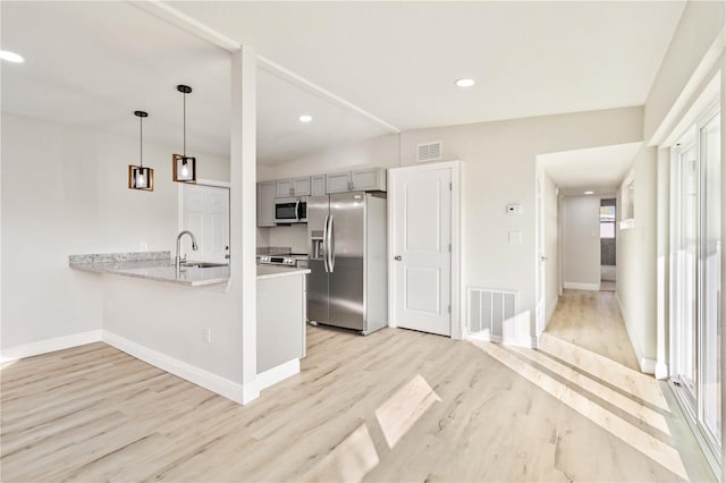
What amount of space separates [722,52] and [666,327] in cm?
224

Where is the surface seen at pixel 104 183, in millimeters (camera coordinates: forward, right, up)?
(4297, -3034, 687)

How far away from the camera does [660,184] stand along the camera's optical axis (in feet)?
9.73

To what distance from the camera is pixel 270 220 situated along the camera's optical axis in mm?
5758

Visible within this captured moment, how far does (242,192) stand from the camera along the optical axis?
2543mm

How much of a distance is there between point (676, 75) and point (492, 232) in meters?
2.18

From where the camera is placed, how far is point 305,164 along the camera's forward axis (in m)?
5.69

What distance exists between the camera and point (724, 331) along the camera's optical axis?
1479 mm

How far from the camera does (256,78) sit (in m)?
2.97

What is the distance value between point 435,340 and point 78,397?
3236 mm

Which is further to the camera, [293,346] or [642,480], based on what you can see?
[293,346]

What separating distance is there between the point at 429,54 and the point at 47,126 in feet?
13.1

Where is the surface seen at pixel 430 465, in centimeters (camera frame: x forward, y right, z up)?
(190, 35, -117)

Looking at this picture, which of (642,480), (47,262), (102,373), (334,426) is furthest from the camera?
(47,262)

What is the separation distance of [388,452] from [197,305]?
184 cm

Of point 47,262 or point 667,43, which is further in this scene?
point 47,262

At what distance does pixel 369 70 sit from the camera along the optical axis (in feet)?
9.43

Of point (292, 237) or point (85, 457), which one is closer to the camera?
point (85, 457)

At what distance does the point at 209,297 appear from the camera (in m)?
2.82

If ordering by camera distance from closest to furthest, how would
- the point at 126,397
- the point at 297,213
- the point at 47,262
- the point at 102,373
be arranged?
the point at 126,397 → the point at 102,373 → the point at 47,262 → the point at 297,213

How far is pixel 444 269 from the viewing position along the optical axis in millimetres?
4262

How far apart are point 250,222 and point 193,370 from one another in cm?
136

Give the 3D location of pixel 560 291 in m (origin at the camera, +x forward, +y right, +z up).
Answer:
(7.34, 3.97, -1.01)
